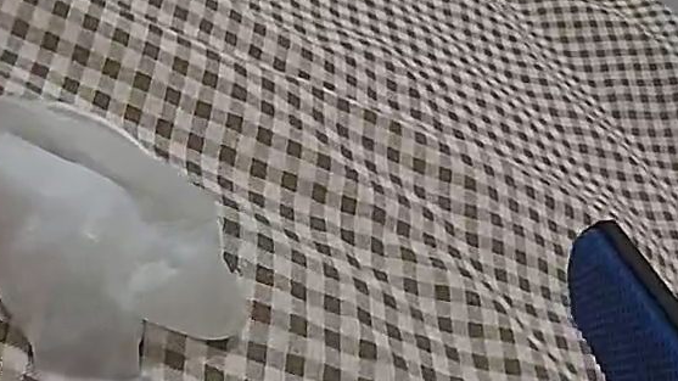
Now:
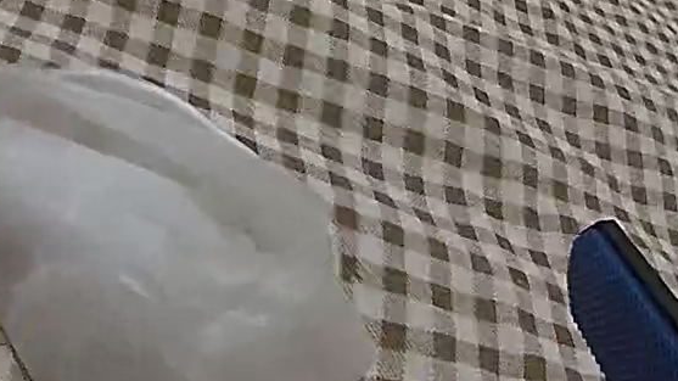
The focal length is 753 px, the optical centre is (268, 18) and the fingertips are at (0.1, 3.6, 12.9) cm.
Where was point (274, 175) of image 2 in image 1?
[184, 187]
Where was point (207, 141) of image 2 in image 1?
[139, 158]
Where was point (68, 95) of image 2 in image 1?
[43, 118]
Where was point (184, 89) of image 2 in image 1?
[121, 125]
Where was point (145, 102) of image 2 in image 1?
[95, 127]
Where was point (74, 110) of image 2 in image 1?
[47, 129]
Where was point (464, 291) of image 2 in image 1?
[316, 289]
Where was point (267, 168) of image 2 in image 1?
[179, 182]
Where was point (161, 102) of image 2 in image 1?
[106, 129]
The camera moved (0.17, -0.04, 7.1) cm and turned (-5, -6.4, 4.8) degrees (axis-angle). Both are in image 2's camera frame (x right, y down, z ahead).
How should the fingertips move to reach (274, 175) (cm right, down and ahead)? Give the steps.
Same point in image 1: (184, 187)
Lens distortion: small
Without the rotation = (184, 187) rotated by (5, 6.4, -4.8) degrees = (280, 121)
Shift in y = 121 - 175 = -54 px
Pixels from centre = 121 - 18 = 103 px
Depth = (focal length · move down - pixels from centre · move ahead) / shift = (753 · (-0.04) - 103 · 7.1) / (-54) = (-30.12 - 731.3) / (-54) = -761.42 / (-54) = 14.1 cm
Right of the camera = (x - centre x) · depth / focal length = (274 - 268) · 14.1 / 753 = 0.1 cm
Down from the camera = (y - centre y) · depth / focal length = (175 - 18) · 14.1 / 753 = 2.9 cm
Offset = (right, down, depth) - fingertips = (0.1, 2.9, 14.1) - (0.1, 3.6, 12.9) = (0.0, -0.7, 1.2) cm
Between the fingers? maybe
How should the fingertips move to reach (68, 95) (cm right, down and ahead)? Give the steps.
Same point in image 1: (43, 118)
Lens distortion: small
Without the rotation = (43, 118) rotated by (5, 6.4, -4.8) degrees = (140, 64)
Shift in x = 140 - 68 = 72 px
Pixels from centre = 140 - 268 = -128 px
Depth = (focal length · move right - pixels from centre · move ahead) / shift = (753 · 0.17 - (-128) · 7.1) / 72 = (128.01 - (-908.8)) / 72 = 1036.81 / 72 = 14.4 cm
Right of the camera = (x - centre x) · depth / focal length = (68 - 268) · 14.4 / 753 = -3.8 cm
Down from the camera = (y - centre y) · depth / focal length = (95 - 18) · 14.4 / 753 = 1.5 cm
Offset = (right, down, depth) - fingertips = (-3.8, 1.5, 14.4) - (0.1, 3.6, 12.9) = (-3.9, -2.1, 1.5) cm
Between the fingers? no
